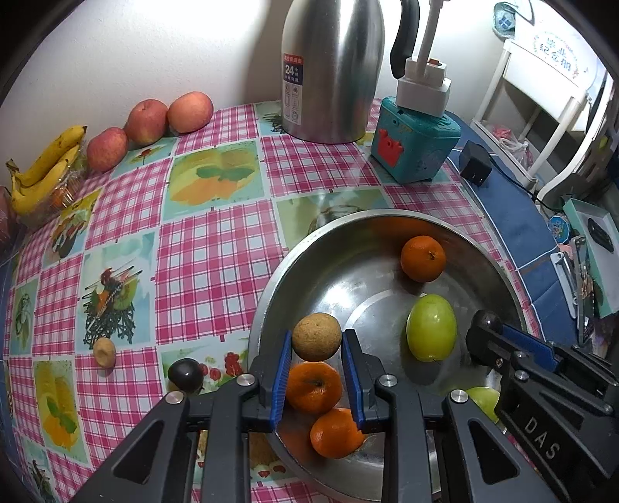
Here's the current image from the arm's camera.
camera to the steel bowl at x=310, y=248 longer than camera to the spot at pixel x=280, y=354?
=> yes
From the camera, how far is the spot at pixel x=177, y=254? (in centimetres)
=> 19.4
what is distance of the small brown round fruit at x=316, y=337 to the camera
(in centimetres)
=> 11.1
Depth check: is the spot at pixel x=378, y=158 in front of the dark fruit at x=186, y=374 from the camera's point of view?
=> no
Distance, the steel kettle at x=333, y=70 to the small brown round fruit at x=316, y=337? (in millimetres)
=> 266
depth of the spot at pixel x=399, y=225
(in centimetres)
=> 19.1
